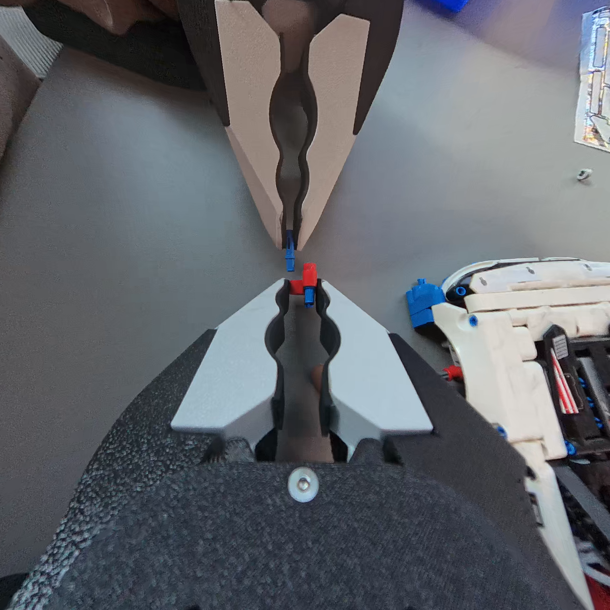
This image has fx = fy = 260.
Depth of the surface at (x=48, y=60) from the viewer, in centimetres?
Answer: ~19.4 centimetres
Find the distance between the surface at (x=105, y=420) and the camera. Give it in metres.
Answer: ~0.138 metres
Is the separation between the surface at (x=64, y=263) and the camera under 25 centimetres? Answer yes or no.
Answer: Yes
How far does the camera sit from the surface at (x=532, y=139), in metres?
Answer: ~0.207 metres
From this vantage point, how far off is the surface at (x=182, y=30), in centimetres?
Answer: ~18.8 centimetres
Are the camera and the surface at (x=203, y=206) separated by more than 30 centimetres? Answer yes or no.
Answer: No
